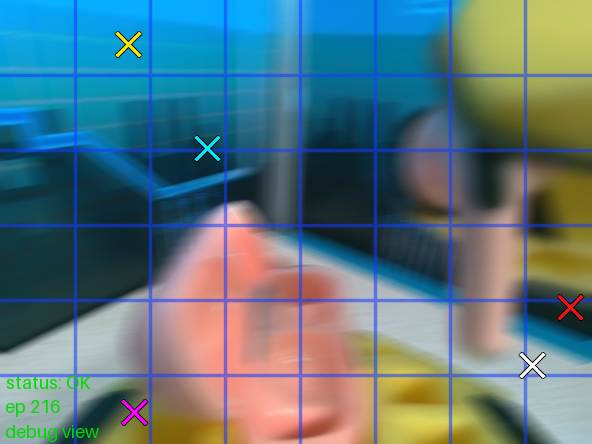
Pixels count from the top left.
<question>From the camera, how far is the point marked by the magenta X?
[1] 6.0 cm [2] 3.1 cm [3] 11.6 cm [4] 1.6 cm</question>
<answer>[1]</answer>
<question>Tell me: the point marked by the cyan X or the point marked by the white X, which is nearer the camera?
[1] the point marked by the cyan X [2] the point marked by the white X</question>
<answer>[2]</answer>
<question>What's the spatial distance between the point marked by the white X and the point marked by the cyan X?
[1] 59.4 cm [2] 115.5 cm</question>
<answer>[1]</answer>
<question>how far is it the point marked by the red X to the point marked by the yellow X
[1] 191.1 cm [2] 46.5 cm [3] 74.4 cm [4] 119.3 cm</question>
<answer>[3]</answer>
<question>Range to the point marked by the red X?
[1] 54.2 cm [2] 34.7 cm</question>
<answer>[1]</answer>
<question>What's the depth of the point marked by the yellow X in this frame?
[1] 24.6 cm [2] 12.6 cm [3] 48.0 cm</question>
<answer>[3]</answer>
